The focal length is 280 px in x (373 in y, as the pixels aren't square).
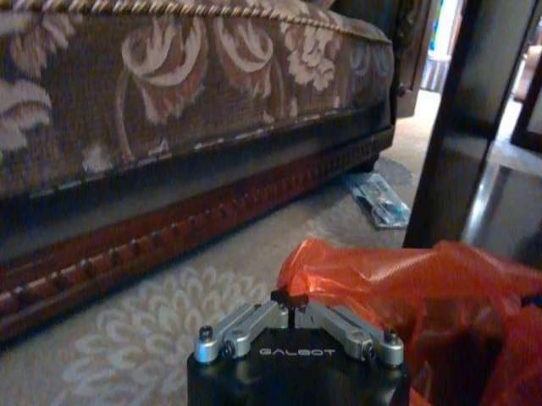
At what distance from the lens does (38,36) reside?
300 millimetres

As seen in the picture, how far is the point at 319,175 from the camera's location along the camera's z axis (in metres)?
0.94

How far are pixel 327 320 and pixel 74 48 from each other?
367 mm

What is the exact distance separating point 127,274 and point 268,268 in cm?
33.7

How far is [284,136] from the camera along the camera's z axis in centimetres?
76.5

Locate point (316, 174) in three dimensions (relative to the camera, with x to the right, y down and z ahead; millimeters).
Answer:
(137, -78, 924)

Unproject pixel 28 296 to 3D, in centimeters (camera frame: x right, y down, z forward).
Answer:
(-37.1, 10.2, 41.2)

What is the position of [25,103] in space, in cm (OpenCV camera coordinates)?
(-27.0, -8.3, 29.7)

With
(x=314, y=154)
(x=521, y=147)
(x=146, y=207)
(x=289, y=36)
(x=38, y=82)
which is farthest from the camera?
(x=521, y=147)

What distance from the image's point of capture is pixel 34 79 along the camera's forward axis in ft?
0.98

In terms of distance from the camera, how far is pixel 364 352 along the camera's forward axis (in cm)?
12.4

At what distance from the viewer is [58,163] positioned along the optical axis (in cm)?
33.2

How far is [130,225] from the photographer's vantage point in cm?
50.9

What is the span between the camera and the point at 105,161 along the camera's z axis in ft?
1.22

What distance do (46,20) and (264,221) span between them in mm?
664

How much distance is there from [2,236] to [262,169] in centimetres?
51.0

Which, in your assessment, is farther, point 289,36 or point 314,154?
point 314,154

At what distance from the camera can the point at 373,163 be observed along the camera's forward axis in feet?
4.40

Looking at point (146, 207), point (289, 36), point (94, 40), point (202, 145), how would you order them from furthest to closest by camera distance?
1. point (289, 36)
2. point (146, 207)
3. point (202, 145)
4. point (94, 40)

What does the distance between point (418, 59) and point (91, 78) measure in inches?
109.41

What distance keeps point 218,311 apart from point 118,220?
24.4cm

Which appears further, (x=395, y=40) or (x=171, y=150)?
(x=395, y=40)

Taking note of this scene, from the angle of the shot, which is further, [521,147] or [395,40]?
[521,147]
